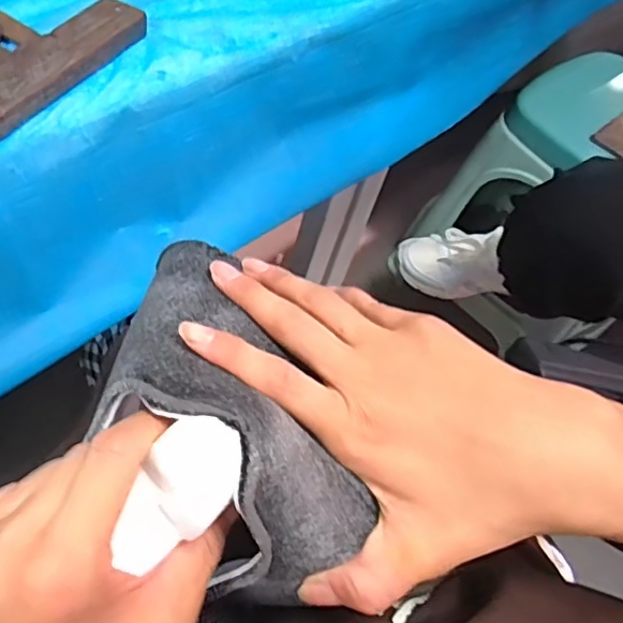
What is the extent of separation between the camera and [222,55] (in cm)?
44.0

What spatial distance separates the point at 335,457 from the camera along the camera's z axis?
272 millimetres

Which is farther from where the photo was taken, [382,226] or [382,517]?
[382,226]

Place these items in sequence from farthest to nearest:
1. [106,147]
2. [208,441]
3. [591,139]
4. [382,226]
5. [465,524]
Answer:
[382,226] → [591,139] → [106,147] → [465,524] → [208,441]

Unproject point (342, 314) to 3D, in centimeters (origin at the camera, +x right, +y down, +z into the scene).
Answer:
(1.3, 0.1, 30.0)

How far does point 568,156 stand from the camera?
92.4 cm

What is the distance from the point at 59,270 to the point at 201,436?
25.7 cm

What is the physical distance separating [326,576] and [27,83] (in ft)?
1.077

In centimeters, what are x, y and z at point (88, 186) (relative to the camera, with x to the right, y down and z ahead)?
(-15.9, -8.9, 41.3)

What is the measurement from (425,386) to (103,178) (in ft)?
0.905

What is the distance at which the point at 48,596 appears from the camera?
0.619 ft

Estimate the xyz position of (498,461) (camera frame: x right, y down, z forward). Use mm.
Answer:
(70, 57, 261)

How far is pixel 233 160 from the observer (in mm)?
512

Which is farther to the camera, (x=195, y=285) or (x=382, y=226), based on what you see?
(x=382, y=226)

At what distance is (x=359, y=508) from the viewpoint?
26.8 cm

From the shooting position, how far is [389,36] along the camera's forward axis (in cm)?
55.7

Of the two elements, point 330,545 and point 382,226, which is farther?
point 382,226

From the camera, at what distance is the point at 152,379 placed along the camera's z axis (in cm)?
24.7

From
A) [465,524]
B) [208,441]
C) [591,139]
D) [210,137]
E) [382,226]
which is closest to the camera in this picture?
[208,441]

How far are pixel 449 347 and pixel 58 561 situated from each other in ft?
0.585

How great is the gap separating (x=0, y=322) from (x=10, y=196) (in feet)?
0.322

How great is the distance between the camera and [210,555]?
0.805ft

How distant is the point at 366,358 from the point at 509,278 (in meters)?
0.656
